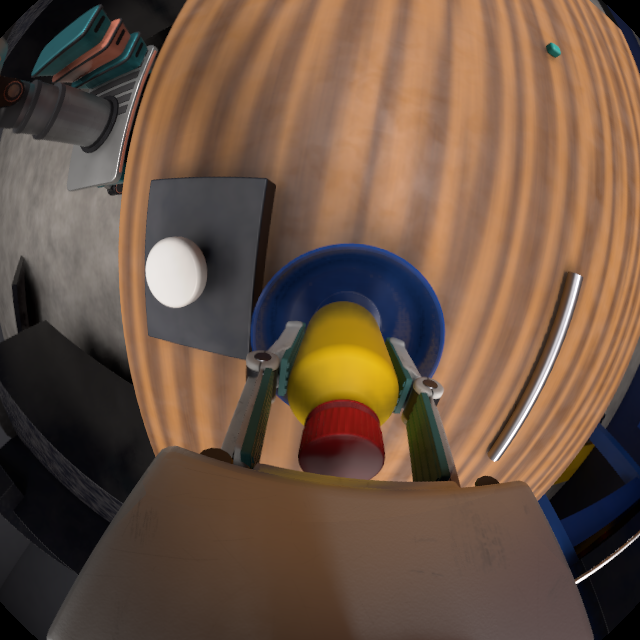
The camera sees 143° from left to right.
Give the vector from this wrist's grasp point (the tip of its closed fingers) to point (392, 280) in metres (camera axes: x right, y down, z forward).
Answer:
(0.044, -0.057, 0.034)

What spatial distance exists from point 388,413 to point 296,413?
0.048 metres

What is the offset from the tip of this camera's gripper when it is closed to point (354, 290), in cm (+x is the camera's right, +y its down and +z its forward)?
(1.4, -5.0, 5.2)

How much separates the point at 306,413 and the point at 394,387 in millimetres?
45

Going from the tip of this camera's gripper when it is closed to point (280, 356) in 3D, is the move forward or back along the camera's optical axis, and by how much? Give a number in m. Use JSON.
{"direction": "back", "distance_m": 0.033}

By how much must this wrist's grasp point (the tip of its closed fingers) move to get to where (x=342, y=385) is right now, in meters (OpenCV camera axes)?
(-0.006, 0.005, -0.059)

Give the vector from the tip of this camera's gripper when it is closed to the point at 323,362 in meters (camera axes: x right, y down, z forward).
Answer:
(-0.014, -0.005, -0.052)

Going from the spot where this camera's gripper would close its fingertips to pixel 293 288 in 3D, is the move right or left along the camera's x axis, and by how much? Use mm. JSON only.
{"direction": "left", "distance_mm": 38}

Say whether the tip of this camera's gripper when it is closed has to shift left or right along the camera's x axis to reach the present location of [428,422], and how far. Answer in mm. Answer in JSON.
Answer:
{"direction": "right", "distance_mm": 30}

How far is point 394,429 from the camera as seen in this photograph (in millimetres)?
279

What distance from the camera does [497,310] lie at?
0.223m

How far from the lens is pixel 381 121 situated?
17.7cm

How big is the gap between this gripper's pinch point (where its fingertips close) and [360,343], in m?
0.047

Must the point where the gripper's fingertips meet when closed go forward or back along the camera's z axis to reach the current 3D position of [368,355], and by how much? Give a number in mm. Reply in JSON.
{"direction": "back", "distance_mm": 51}

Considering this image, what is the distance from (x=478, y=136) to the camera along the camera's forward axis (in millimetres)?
169

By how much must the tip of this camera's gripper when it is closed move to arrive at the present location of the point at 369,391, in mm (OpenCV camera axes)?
(7, 8, -58)

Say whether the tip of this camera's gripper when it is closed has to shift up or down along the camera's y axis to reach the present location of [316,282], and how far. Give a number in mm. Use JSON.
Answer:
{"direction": "up", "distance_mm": 56}

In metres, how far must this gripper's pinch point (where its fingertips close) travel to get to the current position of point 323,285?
0.073

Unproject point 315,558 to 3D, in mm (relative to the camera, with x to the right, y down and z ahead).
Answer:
(-1, 39, 29)

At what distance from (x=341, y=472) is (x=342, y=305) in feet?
0.396
